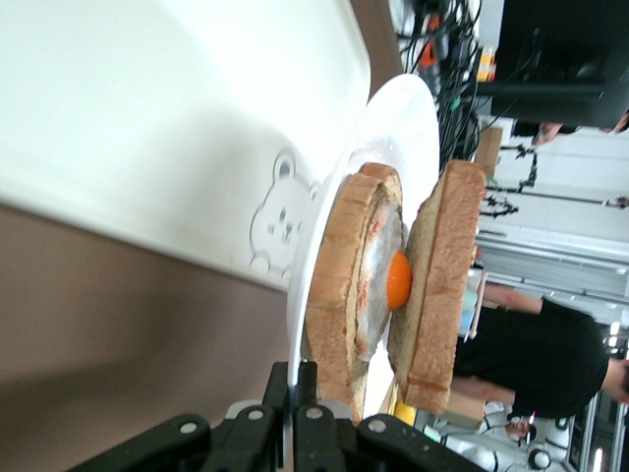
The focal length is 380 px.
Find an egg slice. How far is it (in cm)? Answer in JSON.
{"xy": [383, 243], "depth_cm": 18.5}
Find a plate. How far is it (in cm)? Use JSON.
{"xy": [396, 133], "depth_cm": 22.8}
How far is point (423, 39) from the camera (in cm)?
59.7
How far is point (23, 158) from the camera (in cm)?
14.4
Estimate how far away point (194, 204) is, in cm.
23.0
